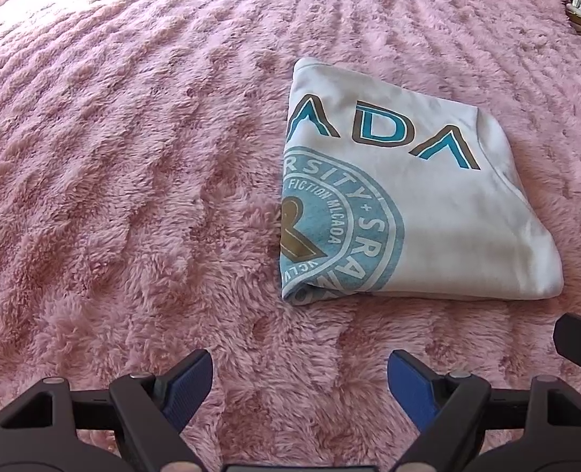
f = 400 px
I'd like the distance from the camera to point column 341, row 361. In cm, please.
26.4
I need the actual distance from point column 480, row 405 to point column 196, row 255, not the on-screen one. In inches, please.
10.4
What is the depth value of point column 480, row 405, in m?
0.078
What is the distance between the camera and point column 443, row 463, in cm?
5.9
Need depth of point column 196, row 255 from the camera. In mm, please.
313
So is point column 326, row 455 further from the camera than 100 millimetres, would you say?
Yes.
